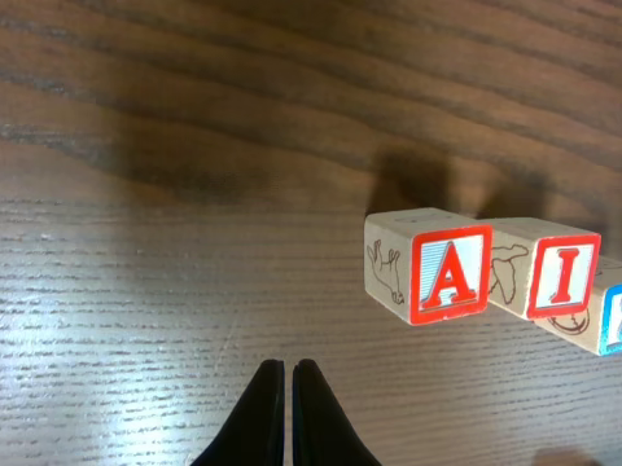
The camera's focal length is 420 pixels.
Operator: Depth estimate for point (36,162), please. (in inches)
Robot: ~4.4 inches
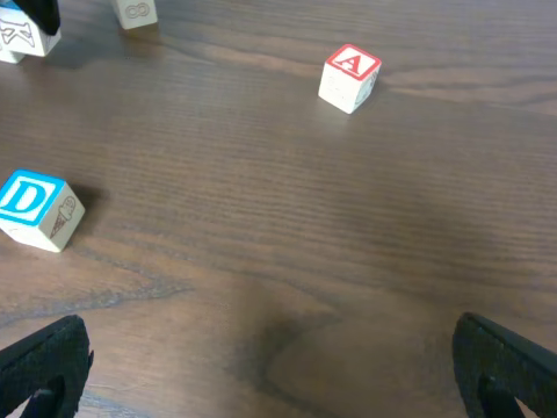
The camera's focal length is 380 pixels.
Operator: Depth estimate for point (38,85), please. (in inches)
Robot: ~10.6 inches
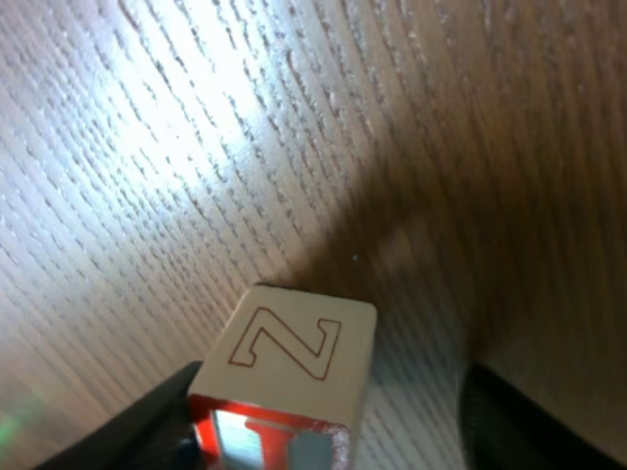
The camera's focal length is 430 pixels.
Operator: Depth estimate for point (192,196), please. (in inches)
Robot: ~3.6 inches
